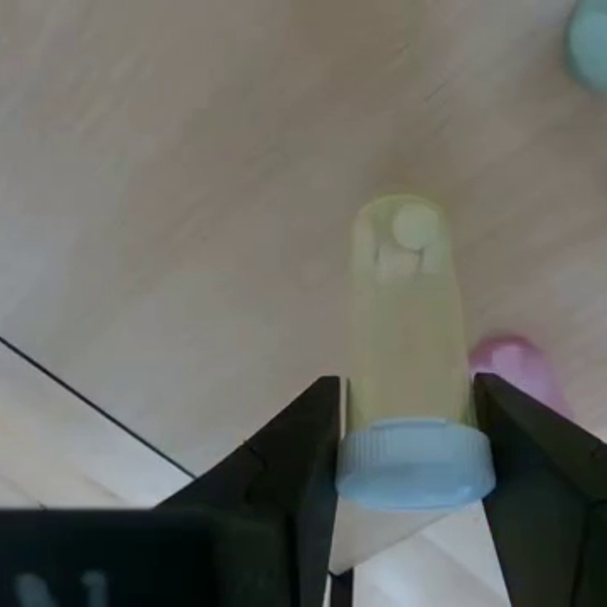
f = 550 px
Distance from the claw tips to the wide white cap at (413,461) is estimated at 3 cm.
